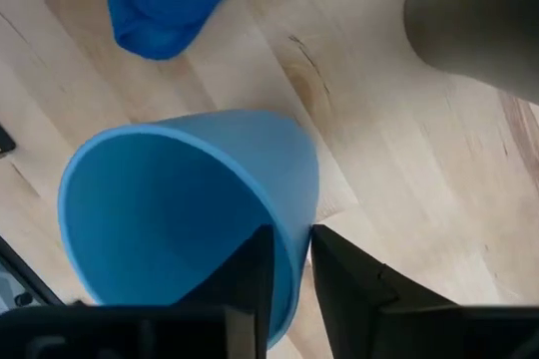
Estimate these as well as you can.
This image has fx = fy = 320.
To close up the packing gap between the gripper and the blue cup at pixel (176,183), which direction should the blue cup at pixel (176,183) be pushed, as seen from the camera, right or left?
right
Suppose you stand behind the camera facing the same way. Which shoulder, right or left, is the blue cup at pixel (176,183) farther from?
right
